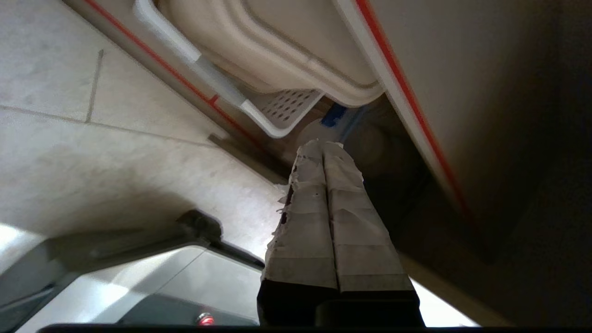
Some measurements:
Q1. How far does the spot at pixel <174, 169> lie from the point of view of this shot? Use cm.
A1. 65.4 cm

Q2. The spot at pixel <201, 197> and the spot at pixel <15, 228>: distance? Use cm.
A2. 33.1 cm

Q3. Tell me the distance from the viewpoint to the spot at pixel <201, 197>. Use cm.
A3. 71.2 cm

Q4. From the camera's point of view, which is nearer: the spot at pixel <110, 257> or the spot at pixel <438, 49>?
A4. the spot at pixel <438, 49>

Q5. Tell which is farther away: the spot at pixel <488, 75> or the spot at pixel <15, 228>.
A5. the spot at pixel <15, 228>

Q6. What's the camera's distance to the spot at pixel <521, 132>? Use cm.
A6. 42.9 cm

